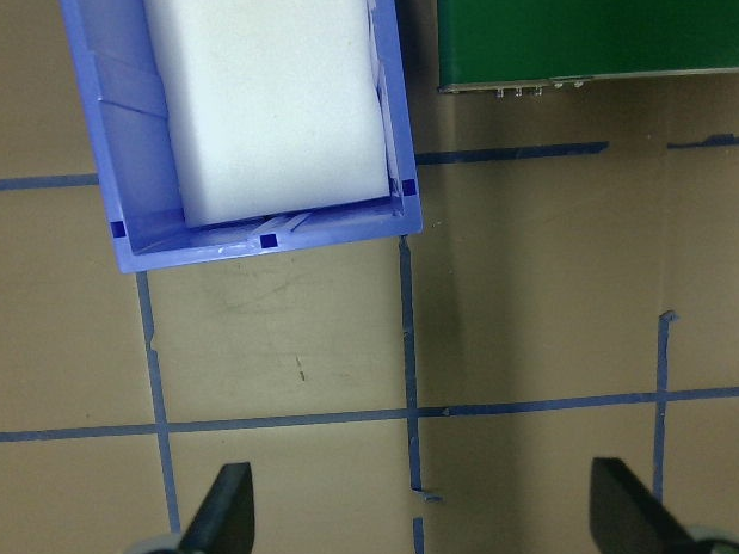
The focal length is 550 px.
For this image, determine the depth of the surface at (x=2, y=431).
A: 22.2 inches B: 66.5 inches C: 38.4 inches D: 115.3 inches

A

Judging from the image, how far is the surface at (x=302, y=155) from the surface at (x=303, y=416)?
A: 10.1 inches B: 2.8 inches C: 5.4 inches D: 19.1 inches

A

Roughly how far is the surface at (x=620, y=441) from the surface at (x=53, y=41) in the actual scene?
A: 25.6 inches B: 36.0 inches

A

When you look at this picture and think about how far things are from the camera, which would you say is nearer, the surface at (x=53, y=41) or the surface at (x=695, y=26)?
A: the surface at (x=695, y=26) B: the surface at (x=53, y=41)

A

